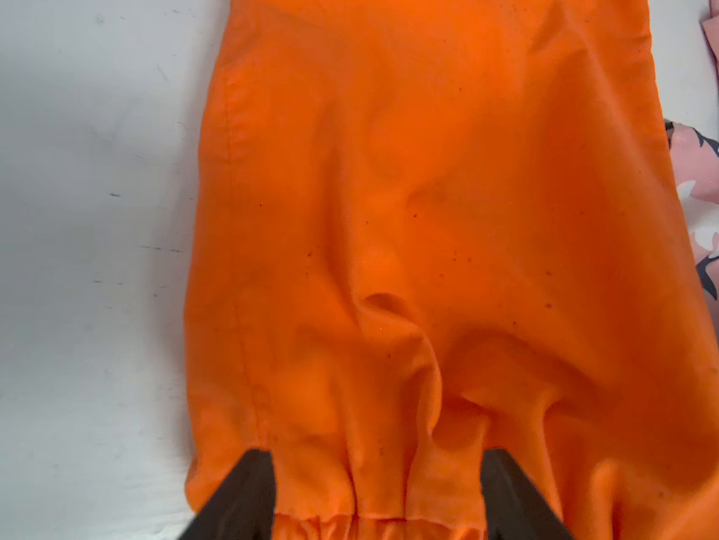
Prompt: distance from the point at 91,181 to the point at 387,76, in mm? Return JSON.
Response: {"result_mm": 141}

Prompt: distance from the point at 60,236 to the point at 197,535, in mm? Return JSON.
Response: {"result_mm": 147}

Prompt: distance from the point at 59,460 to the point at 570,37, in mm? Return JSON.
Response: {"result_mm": 322}

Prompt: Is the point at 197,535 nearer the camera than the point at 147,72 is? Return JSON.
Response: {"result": true}

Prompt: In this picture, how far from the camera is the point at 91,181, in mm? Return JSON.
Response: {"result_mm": 176}

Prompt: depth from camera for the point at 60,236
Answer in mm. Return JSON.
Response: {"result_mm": 172}

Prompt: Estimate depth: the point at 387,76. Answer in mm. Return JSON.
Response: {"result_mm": 204}

